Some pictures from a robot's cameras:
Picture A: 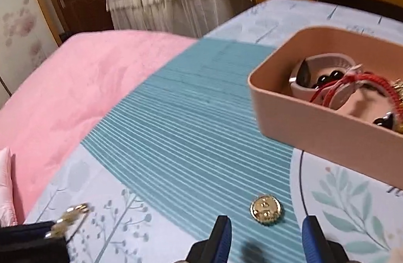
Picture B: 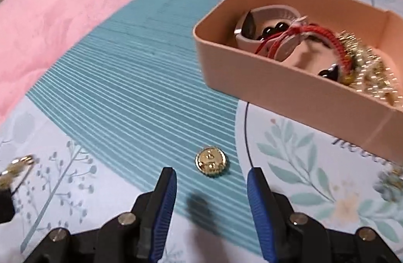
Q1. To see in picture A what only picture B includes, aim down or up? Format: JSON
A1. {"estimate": "down"}

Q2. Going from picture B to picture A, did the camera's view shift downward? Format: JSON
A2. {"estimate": "no"}

